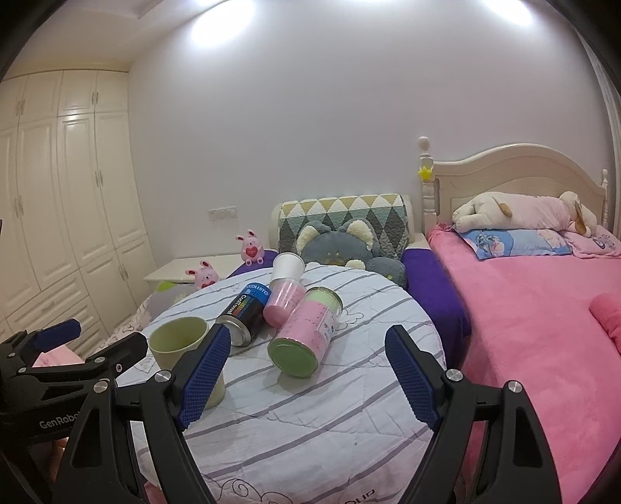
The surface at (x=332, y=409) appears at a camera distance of 22.0 cm.
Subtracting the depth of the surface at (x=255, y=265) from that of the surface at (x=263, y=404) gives -81.9 cm.
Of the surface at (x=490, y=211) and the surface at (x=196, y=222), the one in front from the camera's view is the surface at (x=490, y=211).
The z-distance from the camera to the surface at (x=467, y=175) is 97.1 cm.
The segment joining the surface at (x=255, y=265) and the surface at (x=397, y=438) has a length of 95.4 cm.
